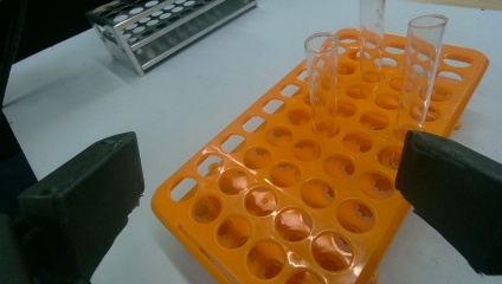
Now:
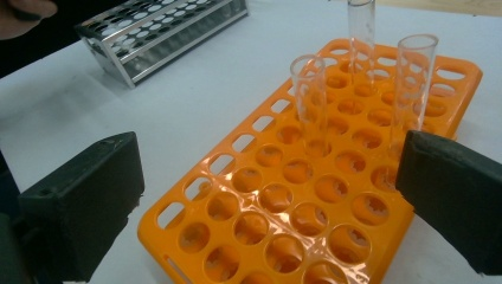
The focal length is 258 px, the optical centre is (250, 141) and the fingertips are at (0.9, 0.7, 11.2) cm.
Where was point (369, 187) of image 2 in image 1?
[376, 165]
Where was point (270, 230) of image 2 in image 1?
[279, 202]
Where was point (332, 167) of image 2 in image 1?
[340, 146]
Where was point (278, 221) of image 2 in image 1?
[287, 195]
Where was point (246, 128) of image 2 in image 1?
[257, 110]
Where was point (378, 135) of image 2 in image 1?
[385, 118]
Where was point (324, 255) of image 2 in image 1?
[332, 225]
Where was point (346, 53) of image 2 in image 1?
[355, 42]
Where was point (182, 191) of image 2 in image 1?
[195, 167]
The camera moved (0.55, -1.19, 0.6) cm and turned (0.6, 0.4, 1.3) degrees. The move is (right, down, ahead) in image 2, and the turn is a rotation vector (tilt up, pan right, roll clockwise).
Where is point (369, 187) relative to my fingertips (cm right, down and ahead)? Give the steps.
Match in image 1: (376, 165)
Lens distortion: small
Without the rotation = (376, 165) rotated by (-0.6, -0.4, -1.3) degrees = (374, 165)
Parallax in y = 165 - 187 = -22 px
Pixels from centre = 165 - 141 = 24 px
Depth = (focal length * move down - pixels from centre * move ahead) / parallax = (258 * (-1.19) - 24 * 0.6) / (-22) = (-307.02 - 14.4) / (-22) = -321.42 / (-22) = 14.6 cm
Right of the camera = (x - centre x) * depth / focal length = (369 - 250) * 14.6 / 258 = 6.7 cm
Down from the camera = (y - centre y) * depth / focal length = (187 - 141) * 14.6 / 258 = 2.6 cm
Offset = (right, down, depth) - fingertips = (6.7, 2.6, 14.6) - (0.9, 0.7, 11.2) = (5.8, 1.9, 3.4) cm
Between the fingers? no
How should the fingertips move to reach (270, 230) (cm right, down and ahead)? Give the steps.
Match in image 1: (279, 202)
Lens distortion: small
Without the rotation = (279, 202) rotated by (-0.6, -0.4, -1.3) degrees = (279, 204)
Parallax in y = 204 - 230 = -26 px
Pixels from centre = 204 - 141 = 63 px
Depth = (focal length * move down - pixels from centre * move ahead) / parallax = (258 * (-1.19) - 63 * 0.6) / (-26) = (-307.02 - 37.8) / (-26) = -344.82 / (-26) = 13.3 cm
Right of the camera = (x - centre x) * depth / focal length = (270 - 250) * 13.3 / 258 = 1.0 cm
Down from the camera = (y - centre y) * depth / focal length = (230 - 141) * 13.3 / 258 = 4.6 cm
Offset = (right, down, depth) - fingertips = (1.0, 4.6, 13.3) - (0.9, 0.7, 11.2) = (0.1, 3.9, 2.1) cm
Between the fingers? no
